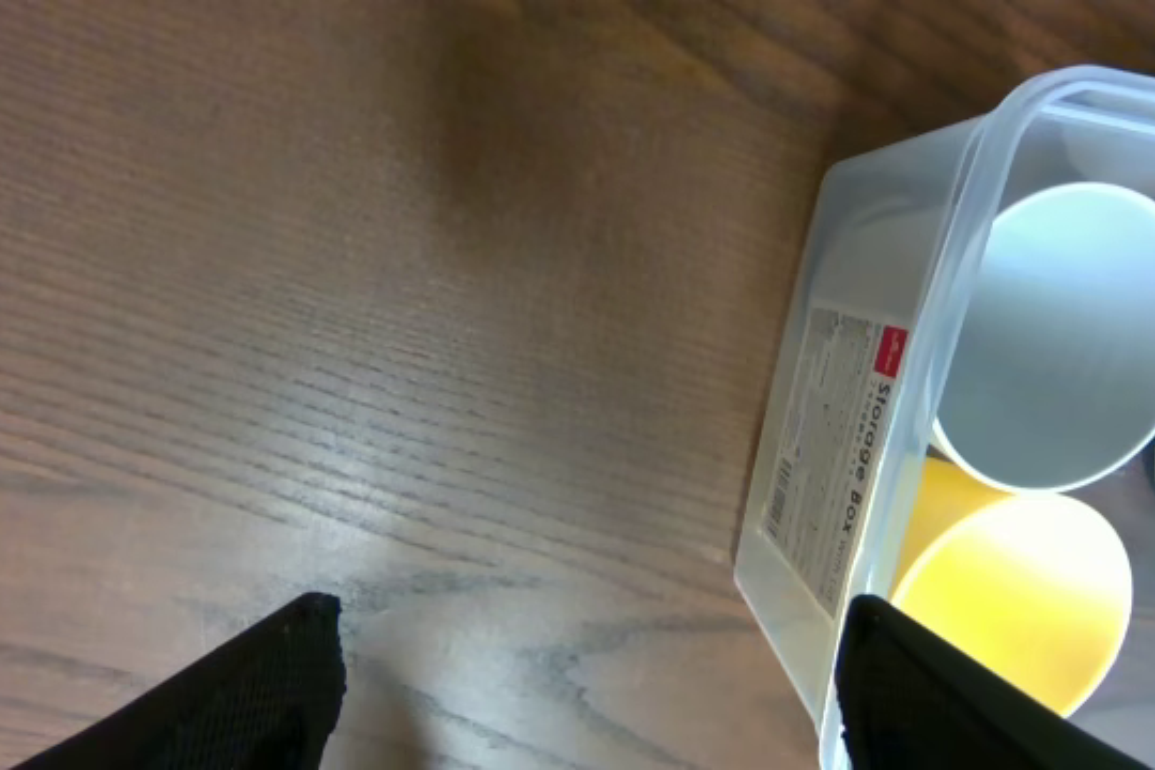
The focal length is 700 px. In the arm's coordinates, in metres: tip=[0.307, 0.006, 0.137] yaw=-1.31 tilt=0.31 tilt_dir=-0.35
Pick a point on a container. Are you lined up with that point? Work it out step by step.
Container: pixel (1096, 125)
Where the gripper would land: (501, 395)
Gap right in the picture ≈ 0.127 m
Gap up in the picture ≈ 0.079 m
Picture right, in the arm's axes = (cos(yaw), sin(yaw)) = (cos(-1.31), sin(-1.31)) = (0.258, -0.966)
Picture up, in the arm's axes = (-sin(yaw), cos(yaw)) = (0.966, 0.258)
Move = gap right * picture right + gap up * picture up = 0.127 * (0.258, -0.966) + 0.079 * (0.966, 0.258) = (0.109, -0.102) m
Goal = tip + move = (0.307, 0.006) + (0.109, -0.102) = (0.416, -0.096) m
Length of the move = sqrt(0.109^2 + (-0.102)^2) = 0.149 m
Lined up (within 0.02 m)? 0.149 >= 0.02, so no
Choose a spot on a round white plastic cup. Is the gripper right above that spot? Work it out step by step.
Round white plastic cup: pixel (1076, 343)
Where the gripper would land: (501, 395)
Gap right in the picture ≈ 0.163 m
Gap up in the picture ≈ 0.025 m
Picture right, in the arm's axes = (cos(yaw), sin(yaw)) = (cos(-1.31), sin(-1.31)) = (0.258, -0.966)
Picture up, in the arm's axes = (-sin(yaw), cos(yaw)) = (0.966, 0.258)
Move = gap right * picture right + gap up * picture up = 0.163 * (0.258, -0.966) + 0.025 * (0.966, 0.258) = (0.066, -0.151) m
Goal = tip + move = (0.307, 0.006) + (0.066, -0.151) = (0.373, -0.145) m
Length of the move = sqrt(0.066^2 + (-0.151)^2) = 0.165 m
Lined up (within 0.02 m)? 0.165 >= 0.02, so no
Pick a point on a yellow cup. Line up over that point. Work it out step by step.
Yellow cup: pixel (1014, 567)
Where the gripper would land: (501, 395)
Gap right in the picture ≈ 0.142 m
Gap up in the picture ≈ -0.039 m
Picture right, in the arm's axes = (cos(yaw), sin(yaw)) = (cos(-1.31), sin(-1.31)) = (0.258, -0.966)
Picture up, in the arm's axes = (-sin(yaw), cos(yaw)) = (0.966, 0.258)
Move = gap right * picture right + gap up * picture up = 0.142 * (0.258, -0.966) + (-0.039) * (0.966, 0.258) = (-0.001, -0.147) m
Goal = tip + move = (0.307, 0.006) + (-0.001, -0.147) = (0.306, -0.141) m
Length of the move = sqrt((-0.001)^2 + (-0.147)^2) = 0.147 m
Lined up to begin with (within 0.02 m)? 0.147 >= 0.02, so no
